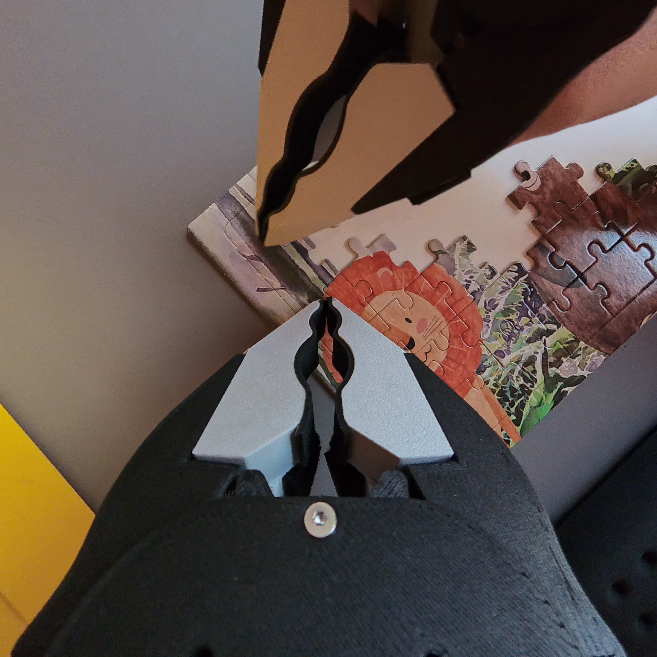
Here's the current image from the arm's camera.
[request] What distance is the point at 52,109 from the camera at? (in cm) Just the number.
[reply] 15.0
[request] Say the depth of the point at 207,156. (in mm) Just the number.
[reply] 153
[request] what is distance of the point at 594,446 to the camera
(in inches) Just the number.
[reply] 6.4
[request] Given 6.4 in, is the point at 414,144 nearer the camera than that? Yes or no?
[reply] Yes.
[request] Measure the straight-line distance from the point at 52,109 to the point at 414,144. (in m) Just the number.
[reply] 0.200
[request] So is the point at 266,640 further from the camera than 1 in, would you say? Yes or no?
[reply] Yes.
